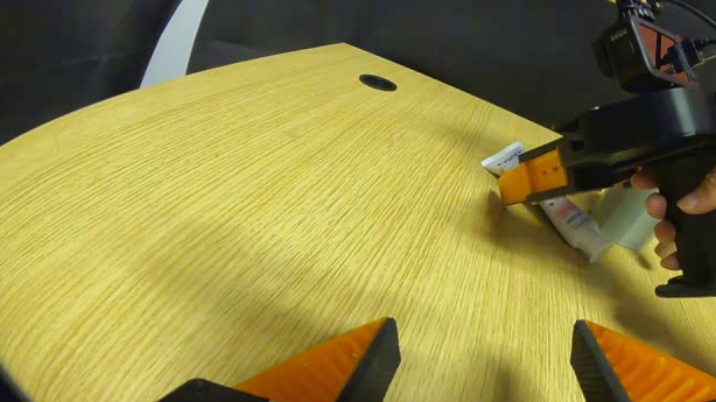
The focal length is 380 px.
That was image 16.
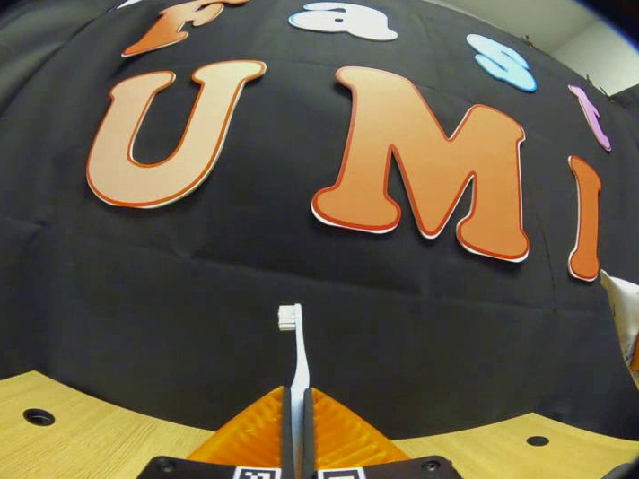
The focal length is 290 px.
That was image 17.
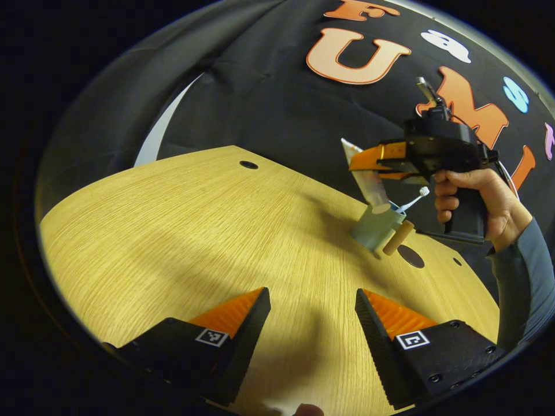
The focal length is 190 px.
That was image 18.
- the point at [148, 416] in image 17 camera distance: 32 cm
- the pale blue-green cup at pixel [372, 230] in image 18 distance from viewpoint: 33 cm
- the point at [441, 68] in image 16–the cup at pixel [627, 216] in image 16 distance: 43 cm
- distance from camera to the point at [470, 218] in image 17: 40 cm
